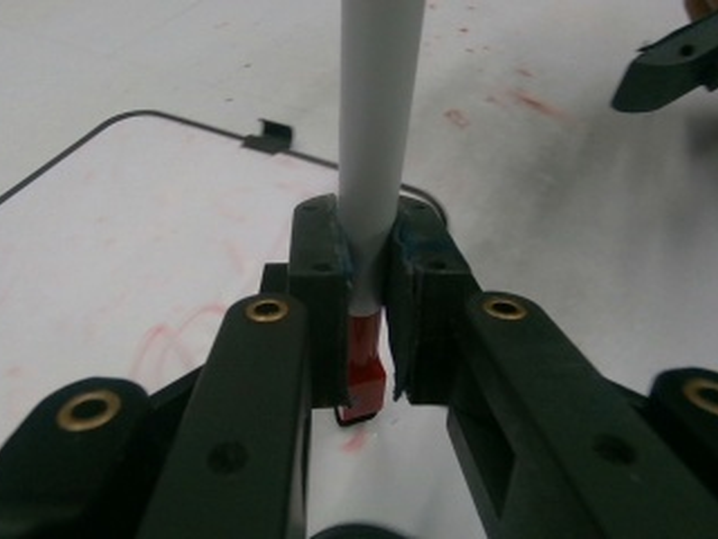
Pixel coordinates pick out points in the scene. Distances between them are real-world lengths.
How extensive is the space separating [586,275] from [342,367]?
0.128 m

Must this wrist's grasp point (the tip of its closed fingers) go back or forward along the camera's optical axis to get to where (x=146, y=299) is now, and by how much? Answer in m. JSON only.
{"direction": "forward", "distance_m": 0.046}

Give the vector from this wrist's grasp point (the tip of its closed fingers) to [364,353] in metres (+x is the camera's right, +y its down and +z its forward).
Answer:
(0.002, 0.023, 0.001)

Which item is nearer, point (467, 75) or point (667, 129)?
point (667, 129)

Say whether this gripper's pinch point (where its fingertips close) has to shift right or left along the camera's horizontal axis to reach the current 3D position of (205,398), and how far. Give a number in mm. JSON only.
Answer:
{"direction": "left", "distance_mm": 17}

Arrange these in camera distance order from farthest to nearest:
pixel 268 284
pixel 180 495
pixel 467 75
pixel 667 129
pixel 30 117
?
pixel 467 75 > pixel 667 129 > pixel 30 117 > pixel 268 284 > pixel 180 495

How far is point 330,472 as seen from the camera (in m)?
0.123

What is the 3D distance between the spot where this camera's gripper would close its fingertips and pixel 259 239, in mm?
77

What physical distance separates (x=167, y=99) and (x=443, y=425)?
8.06 inches

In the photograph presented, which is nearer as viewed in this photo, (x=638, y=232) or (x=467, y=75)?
(x=638, y=232)

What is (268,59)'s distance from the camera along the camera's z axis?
10.81 inches

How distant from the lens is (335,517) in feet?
0.381

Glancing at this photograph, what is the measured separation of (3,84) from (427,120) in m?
0.219

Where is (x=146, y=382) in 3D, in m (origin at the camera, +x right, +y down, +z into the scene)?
(-0.060, 0.032, 0.134)

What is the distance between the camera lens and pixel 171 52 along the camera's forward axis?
27.4 cm

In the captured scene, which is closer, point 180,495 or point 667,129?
point 180,495

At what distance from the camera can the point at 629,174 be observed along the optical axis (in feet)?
0.725

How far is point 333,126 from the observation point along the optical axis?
9.13 inches

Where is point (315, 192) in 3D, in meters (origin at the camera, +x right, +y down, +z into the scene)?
(-0.018, -0.031, 0.194)

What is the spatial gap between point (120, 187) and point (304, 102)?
102 millimetres

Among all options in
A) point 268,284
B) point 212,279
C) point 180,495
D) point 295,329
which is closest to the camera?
point 180,495

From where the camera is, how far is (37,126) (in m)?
0.219

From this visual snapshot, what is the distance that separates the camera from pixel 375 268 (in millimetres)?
98

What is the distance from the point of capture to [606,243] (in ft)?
0.623

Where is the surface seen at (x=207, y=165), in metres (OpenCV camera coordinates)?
(-0.064, -0.044, 0.202)

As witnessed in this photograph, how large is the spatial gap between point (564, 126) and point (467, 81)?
58 millimetres

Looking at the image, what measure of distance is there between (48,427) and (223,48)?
0.275m
